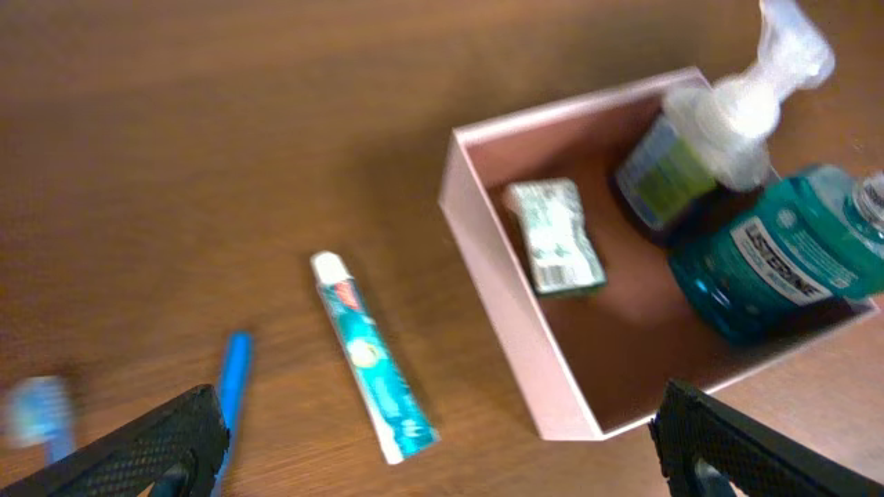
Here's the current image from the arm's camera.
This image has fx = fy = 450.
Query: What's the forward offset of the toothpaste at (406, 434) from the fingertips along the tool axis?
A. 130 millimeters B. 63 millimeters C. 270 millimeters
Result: A
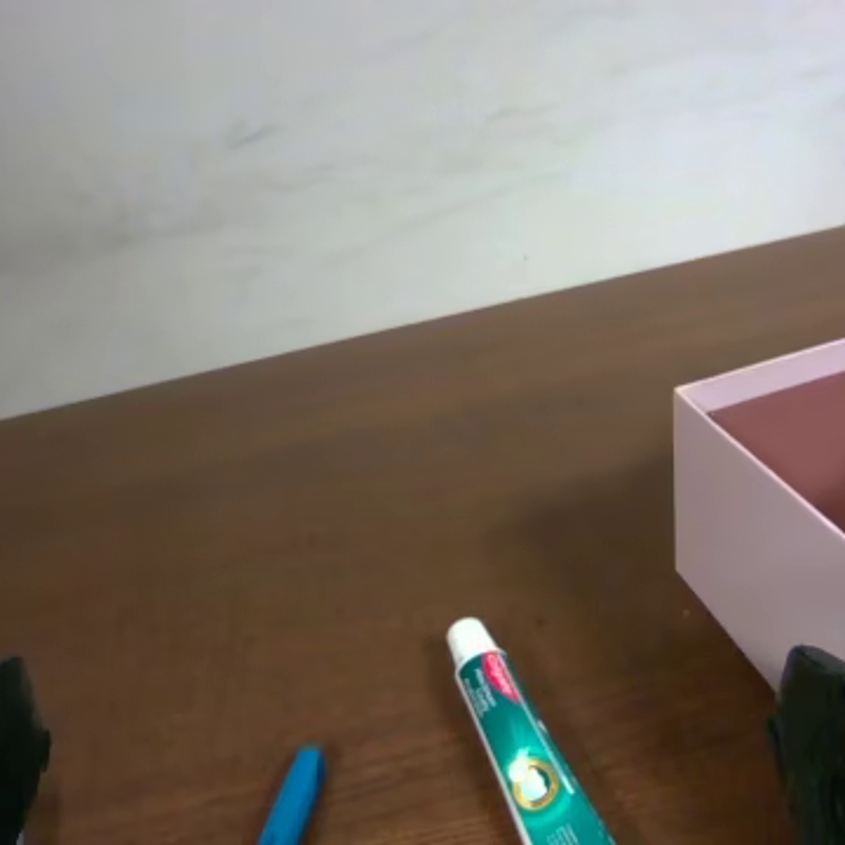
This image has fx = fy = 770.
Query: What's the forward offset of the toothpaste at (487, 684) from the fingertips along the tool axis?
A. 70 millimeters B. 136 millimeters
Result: B
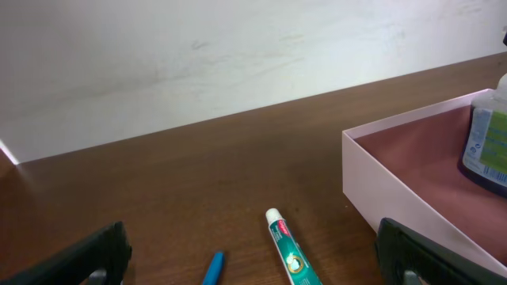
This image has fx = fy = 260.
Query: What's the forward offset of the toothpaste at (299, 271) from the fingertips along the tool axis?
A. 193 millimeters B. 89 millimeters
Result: B
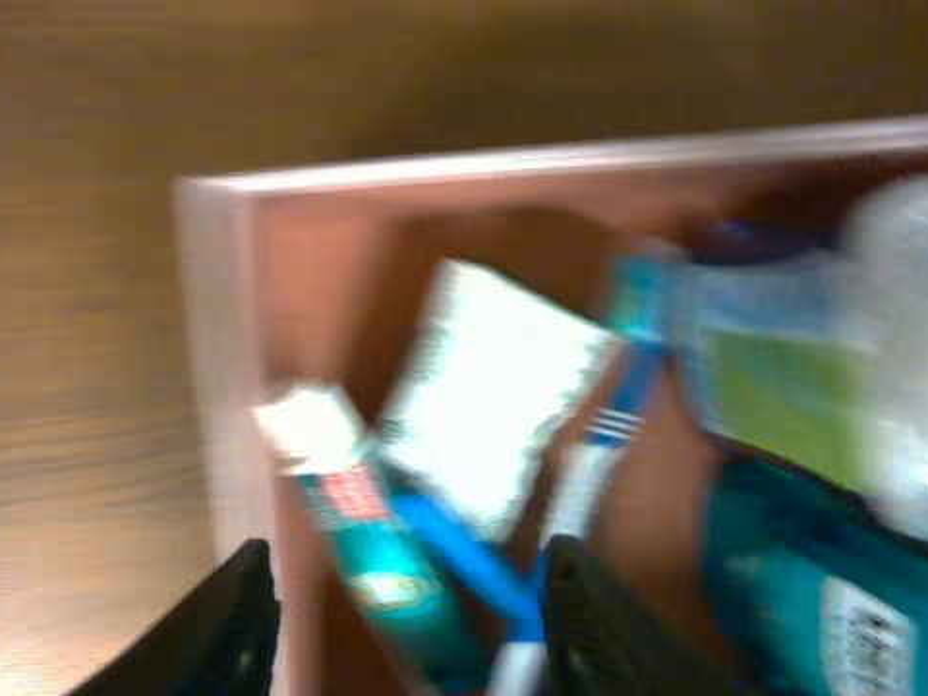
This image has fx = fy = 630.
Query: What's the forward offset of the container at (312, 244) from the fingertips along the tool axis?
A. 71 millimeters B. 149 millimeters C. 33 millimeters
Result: B
